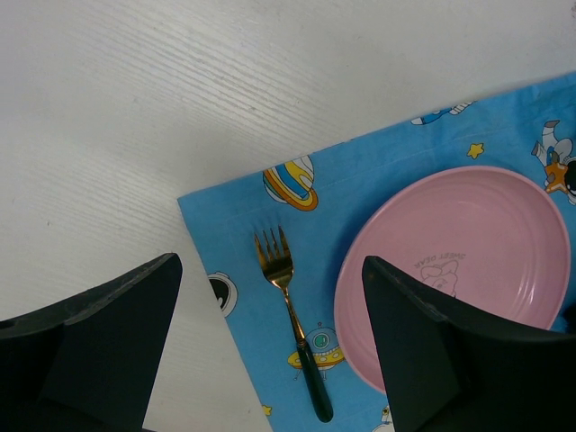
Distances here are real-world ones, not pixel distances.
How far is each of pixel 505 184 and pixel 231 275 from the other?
217mm

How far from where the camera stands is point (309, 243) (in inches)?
10.42

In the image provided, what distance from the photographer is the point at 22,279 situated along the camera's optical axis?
0.782ft

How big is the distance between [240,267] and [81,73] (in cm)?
16.3

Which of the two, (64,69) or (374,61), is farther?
(374,61)

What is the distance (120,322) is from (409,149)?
0.227 m

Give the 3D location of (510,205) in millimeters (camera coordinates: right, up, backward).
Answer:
(178, 13, -274)

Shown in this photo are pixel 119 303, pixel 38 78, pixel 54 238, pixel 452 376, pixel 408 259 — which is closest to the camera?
pixel 452 376

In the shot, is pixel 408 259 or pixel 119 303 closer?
pixel 119 303

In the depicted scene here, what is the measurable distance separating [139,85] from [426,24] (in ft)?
0.643

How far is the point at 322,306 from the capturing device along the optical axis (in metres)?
0.280

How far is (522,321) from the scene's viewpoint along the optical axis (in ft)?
0.988

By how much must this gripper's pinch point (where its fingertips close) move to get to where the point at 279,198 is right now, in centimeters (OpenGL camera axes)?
(0.2, 3.3, -10.3)

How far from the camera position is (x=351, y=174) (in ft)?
0.841

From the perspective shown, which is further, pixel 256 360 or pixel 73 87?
pixel 256 360

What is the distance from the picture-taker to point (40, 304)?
0.803 ft

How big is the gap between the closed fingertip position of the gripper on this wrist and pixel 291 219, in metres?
0.110

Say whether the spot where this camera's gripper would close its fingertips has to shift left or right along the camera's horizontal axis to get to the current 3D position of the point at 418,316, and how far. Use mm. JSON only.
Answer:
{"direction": "right", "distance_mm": 40}

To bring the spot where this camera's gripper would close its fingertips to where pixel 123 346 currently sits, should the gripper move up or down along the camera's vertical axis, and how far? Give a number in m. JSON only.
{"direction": "down", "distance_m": 0.018}

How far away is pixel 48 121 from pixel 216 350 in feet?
0.650

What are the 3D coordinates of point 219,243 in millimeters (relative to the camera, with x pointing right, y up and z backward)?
(-47, -16, -254)

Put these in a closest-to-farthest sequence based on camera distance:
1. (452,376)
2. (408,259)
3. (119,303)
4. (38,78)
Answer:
1. (452,376)
2. (119,303)
3. (38,78)
4. (408,259)

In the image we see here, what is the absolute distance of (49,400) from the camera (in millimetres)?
68

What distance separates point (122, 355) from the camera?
0.098 metres

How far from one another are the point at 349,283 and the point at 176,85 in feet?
0.598

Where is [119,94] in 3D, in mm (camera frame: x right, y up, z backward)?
(-104, 80, -220)

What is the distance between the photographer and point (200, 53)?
0.222 meters
